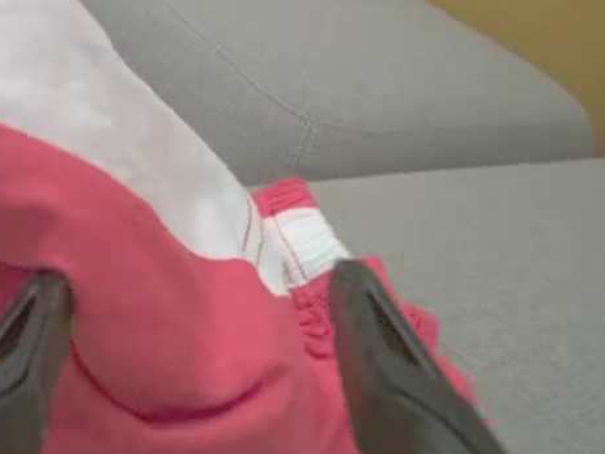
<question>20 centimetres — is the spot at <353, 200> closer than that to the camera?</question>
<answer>nope</answer>
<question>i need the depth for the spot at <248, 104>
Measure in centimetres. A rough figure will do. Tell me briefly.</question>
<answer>The distance from the camera to the spot at <248, 104> is 64 centimetres.</answer>
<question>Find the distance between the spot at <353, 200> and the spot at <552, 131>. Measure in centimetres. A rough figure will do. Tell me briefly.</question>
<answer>Measured in 3D, the distance from the spot at <353, 200> to the spot at <552, 131> is 48 centimetres.</answer>
